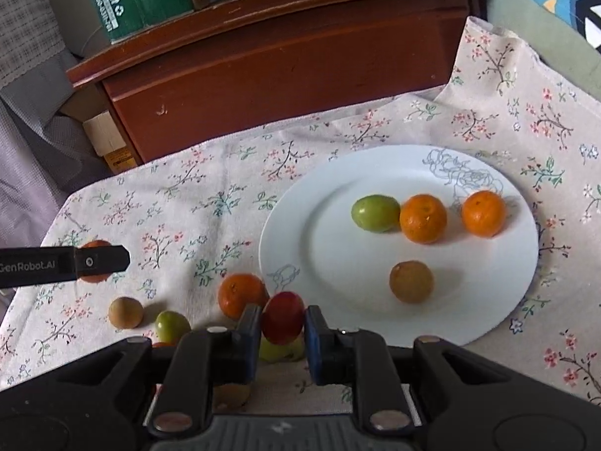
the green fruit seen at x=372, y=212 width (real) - 3.5 cm
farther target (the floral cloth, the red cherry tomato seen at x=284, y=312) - the floral cloth
